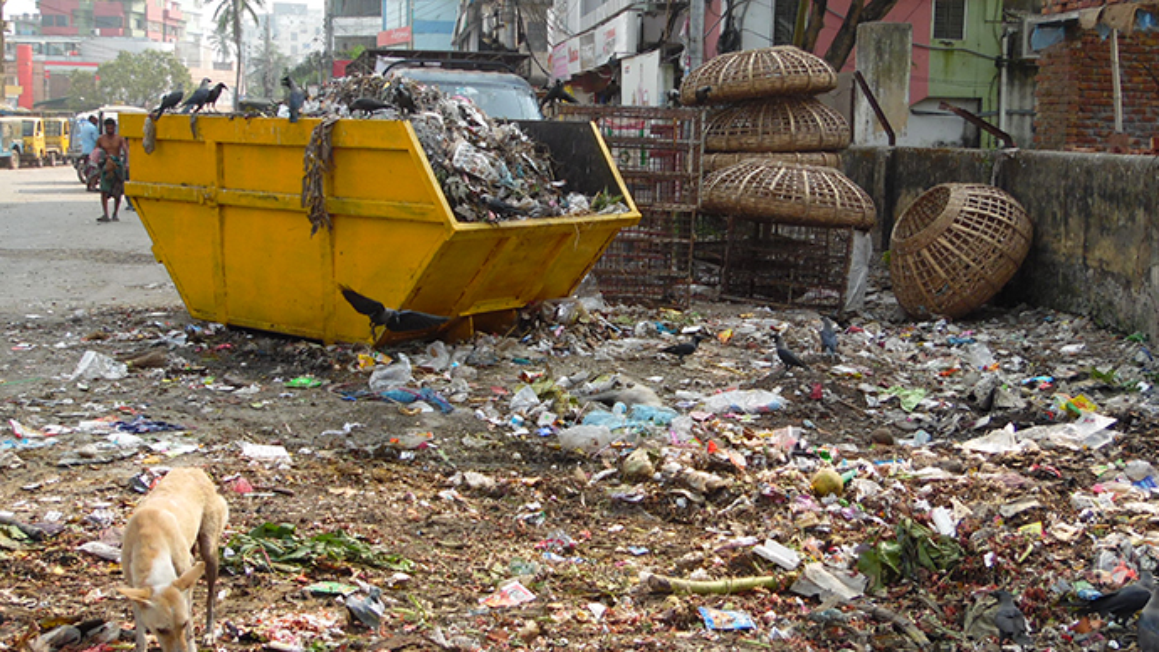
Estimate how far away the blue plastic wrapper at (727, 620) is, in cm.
354.9
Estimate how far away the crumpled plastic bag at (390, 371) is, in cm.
626.6
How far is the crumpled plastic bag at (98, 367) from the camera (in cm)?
646.3
